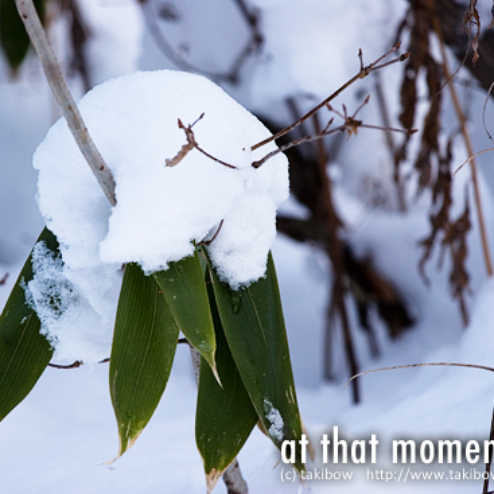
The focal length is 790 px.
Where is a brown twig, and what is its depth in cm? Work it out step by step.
Location: (341, 90)
Opposite edges: (252, 150), (399, 47)
Size in the image = √((399 - 252)² + (150 - 47)²) = 179 px
Actual size ≈ 13.4 cm
Distance = focal length × actual size / size in the image = 790 × 13.4 / 179 = 59.1 cm
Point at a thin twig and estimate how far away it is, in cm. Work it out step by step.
Location: (329, 132)
Opposite edges: (253, 162), (415, 129)
Size in the image = √((415 - 253)² + (162 - 129)²) = 165 px
Actual size ≈ 12.4 cm
Distance = focal length × actual size / size in the image = 790 × 12.4 / 165 = 59.4 cm
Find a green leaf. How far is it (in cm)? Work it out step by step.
Location: (261, 353)
Opposite edges: (213, 269), (299, 469)
Size in the image = √((299 - 213)² + (469 - 269)²) = 218 px
Actual size ≈ 18.6 cm
Distance = focal length × actual size / size in the image = 790 × 18.6 / 218 = 67.4 cm
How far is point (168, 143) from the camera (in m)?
0.641
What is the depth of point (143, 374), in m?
0.645
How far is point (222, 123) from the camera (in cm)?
65.2
